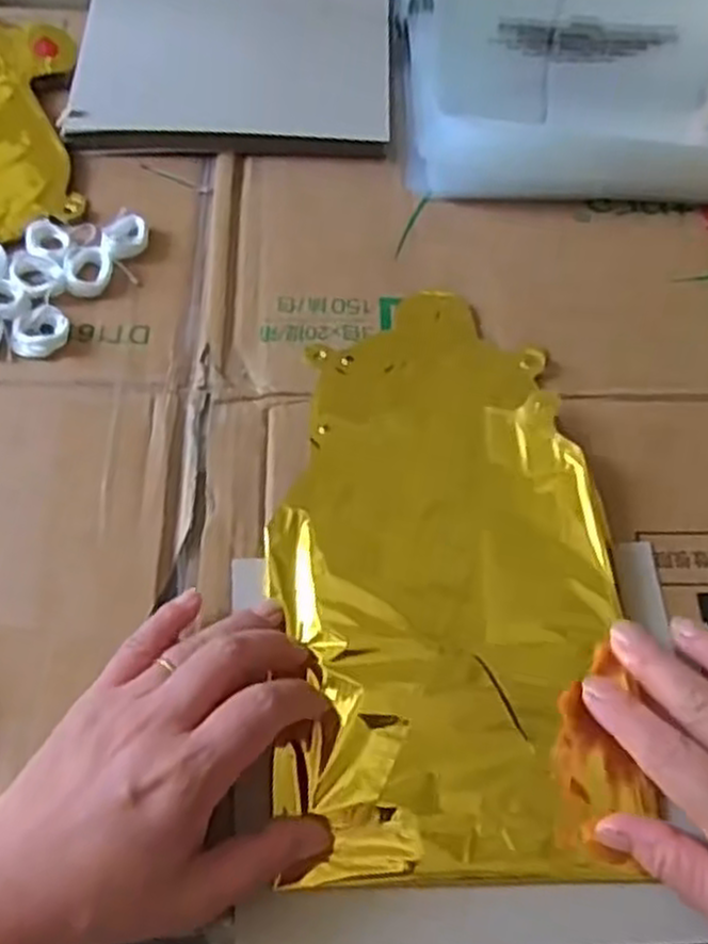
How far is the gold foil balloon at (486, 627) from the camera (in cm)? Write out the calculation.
Edges: (449, 294), (467, 882)
True size ≈ 27.1 cm
Apparent size = √((467 - 449)² + (882 - 294)²) = 588 px
Focal length ≈ 830 px
Depth = focal length × true size / apparent size = 830 × 27.1 / 588 = 38.3 cm
